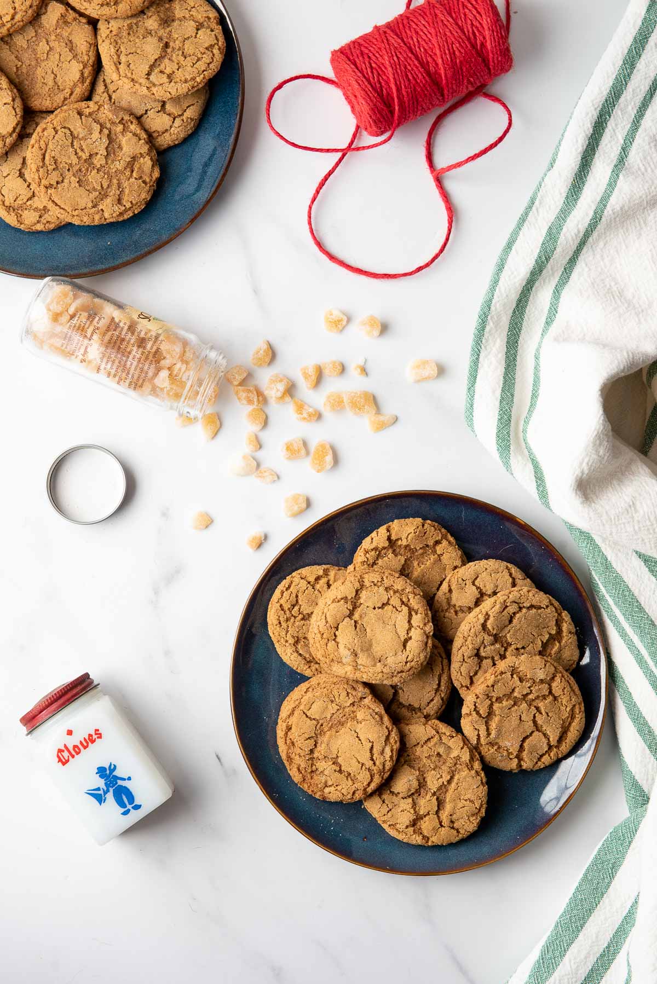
Judging by the image, how wide do you think the blue ceramic plate at pixel (506, 790) is? approximately 20.2 centimeters
Judging by the image, how wide do you think the ginger snap cookie at pixel (93, 163) is? approximately 6.8 centimeters
Judging by the image, how wide do you think the metal ring is? approximately 4.5 centimeters
Judging by the image, how wide do you think the glass spice jar at pixel (123, 347) is? approximately 4.2 centimeters
